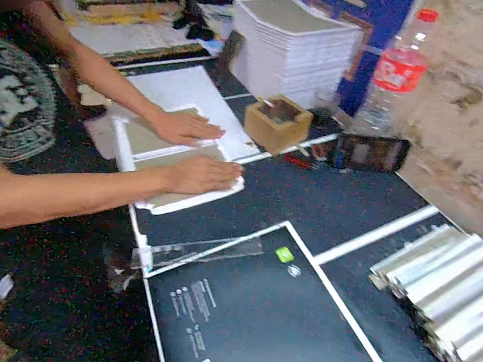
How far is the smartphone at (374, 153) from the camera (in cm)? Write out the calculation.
Edge pixels: (331, 150), (405, 157)
Real size across the view: about 18.0 cm
Apparent size = sqrt((405 - 331)^2 + (157 - 150)^2) = 74 px
Focal length: about 260 px
Distance = focal length * real size / apparent size = 260 * 18.0 / 74 = 63.2 cm
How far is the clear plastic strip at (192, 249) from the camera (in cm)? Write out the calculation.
Edge pixels: (131, 260), (261, 245)
Real size across the view: about 23.6 cm
Apparent size = sqrt((261 - 131)^2 + (260 - 245)^2) = 131 px
Distance = focal length * real size / apparent size = 260 * 23.6 / 131 = 46.8 cm
